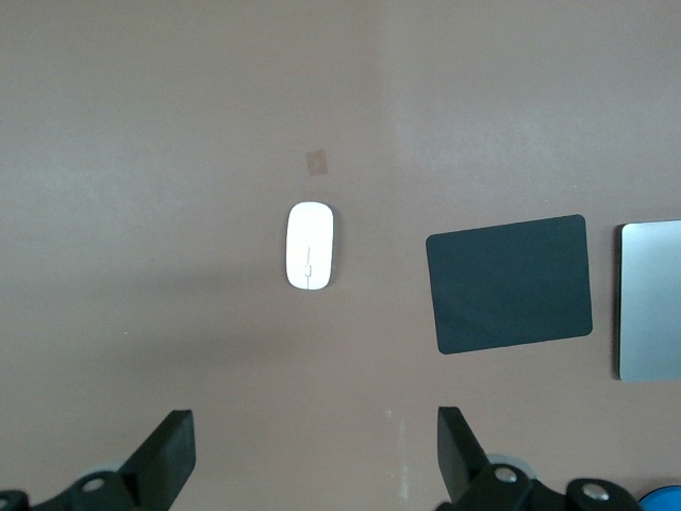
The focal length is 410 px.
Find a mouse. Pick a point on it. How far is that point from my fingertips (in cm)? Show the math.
Where the fingertips would meet: pixel (317, 416), depth: about 16.4 cm
Mouse: pixel (311, 218), depth: about 52.4 cm
Ahead = object depth - fingertip depth = 52.4 - 16.4 = 36.0 cm
Right of the fingertips: about -3.1 cm
Down from the fingertips: about -11.5 cm
Straight-line distance = sqrt(ahead^2 + right^2 + down^2) = sqrt(36.0^2 + (-3.1)^2 + (-11.5)^2) = 37.9 cm
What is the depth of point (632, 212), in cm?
52.5
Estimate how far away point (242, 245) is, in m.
0.542
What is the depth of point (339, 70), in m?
0.511
